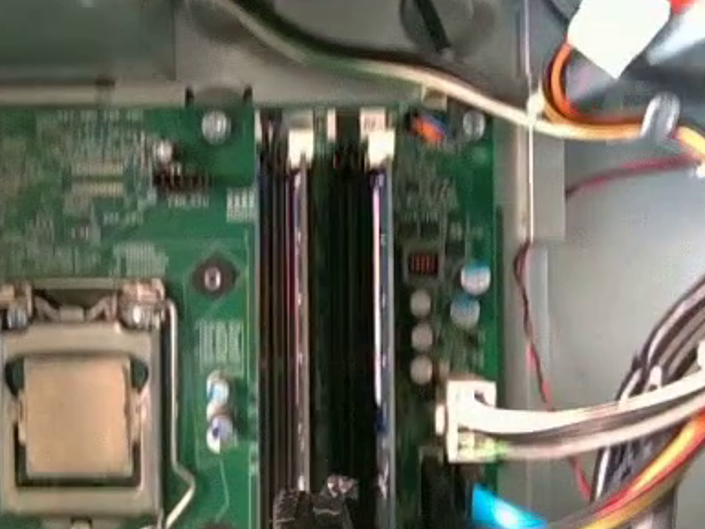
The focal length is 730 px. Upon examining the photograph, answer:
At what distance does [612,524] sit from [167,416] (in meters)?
0.12

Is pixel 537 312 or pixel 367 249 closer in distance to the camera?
pixel 367 249

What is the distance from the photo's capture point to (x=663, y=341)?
0.559 ft

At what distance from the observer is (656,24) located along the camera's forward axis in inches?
5.25

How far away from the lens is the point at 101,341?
197 mm

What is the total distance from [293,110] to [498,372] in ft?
0.31

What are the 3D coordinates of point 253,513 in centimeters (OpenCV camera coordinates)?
(-2.8, 7.1, 20.7)

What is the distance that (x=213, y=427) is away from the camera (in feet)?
0.67

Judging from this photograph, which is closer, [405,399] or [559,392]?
[405,399]

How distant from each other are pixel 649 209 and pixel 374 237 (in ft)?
0.31

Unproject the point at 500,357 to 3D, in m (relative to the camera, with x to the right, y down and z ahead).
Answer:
(0.043, 0.027, 0.219)

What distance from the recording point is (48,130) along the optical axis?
19.9 cm

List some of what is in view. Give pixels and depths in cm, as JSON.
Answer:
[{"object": "processor", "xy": [77, 416], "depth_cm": 19.6}]

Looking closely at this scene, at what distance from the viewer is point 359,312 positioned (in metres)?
0.20

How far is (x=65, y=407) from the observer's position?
7.71 inches

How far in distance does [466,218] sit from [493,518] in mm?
80

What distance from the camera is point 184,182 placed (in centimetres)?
20.2
